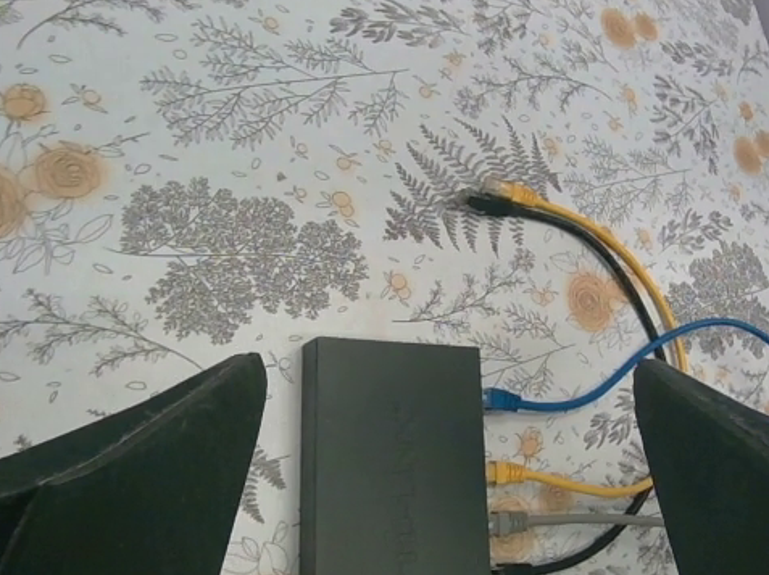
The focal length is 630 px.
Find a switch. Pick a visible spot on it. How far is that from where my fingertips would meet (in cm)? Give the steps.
Where the fingertips would meet: at (447, 373), depth: about 14.9 cm
Switch: at (392, 500), depth: about 32.4 cm
Forward = object depth - fingertip depth = 32.4 - 14.9 = 17.5 cm
Right of the fingertips: about -3.0 cm
Down from the fingertips: about 8.6 cm
Distance = sqrt(forward^2 + right^2 + down^2) = sqrt(17.5^2 + (-3.0)^2 + 8.6^2) = 19.7 cm
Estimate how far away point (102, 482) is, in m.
0.083
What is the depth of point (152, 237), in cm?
31.9
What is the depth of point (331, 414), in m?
0.319
